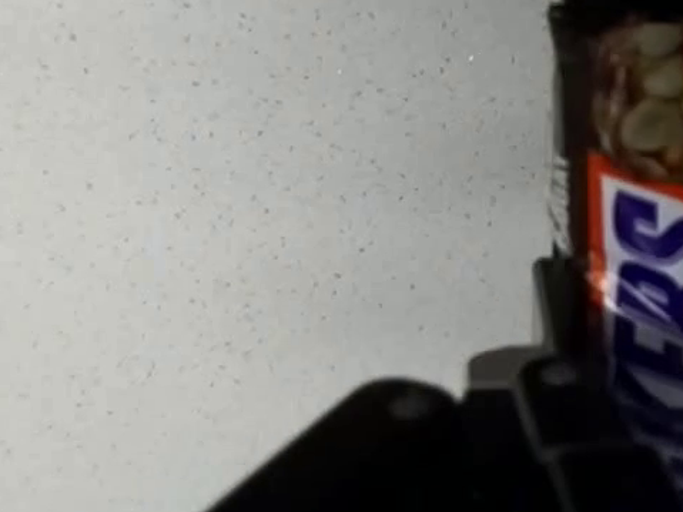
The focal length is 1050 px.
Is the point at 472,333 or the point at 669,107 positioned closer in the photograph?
the point at 669,107

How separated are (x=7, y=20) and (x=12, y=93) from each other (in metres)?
0.036

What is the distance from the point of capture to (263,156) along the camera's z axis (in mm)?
517

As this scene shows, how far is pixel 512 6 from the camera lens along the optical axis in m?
0.461

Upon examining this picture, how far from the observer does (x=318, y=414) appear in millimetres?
590

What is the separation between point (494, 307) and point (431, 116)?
4.36 inches

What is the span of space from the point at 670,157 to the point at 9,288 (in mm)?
497

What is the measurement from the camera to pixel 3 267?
1.894 ft

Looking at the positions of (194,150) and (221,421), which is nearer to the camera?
(194,150)

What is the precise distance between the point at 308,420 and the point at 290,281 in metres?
0.090

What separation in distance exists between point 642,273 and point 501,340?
0.407 metres

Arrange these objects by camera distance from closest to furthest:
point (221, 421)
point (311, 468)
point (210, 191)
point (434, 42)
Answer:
1. point (311, 468)
2. point (434, 42)
3. point (210, 191)
4. point (221, 421)

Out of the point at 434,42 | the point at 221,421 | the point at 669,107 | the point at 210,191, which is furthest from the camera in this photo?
the point at 221,421

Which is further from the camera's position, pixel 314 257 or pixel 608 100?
pixel 314 257

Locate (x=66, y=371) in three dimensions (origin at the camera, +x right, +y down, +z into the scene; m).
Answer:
(-0.151, 0.064, 0.604)

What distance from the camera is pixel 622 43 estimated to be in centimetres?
13.9

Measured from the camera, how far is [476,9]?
1.524 feet

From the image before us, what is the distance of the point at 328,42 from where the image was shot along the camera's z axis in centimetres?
48.3

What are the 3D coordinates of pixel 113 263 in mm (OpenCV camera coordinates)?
(-117, 3, 563)

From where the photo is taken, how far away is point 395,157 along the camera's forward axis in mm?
506

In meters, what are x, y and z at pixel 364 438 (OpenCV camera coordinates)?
(0.003, 0.020, 0.115)

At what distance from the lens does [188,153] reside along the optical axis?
0.523 m

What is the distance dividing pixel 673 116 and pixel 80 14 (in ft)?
1.335
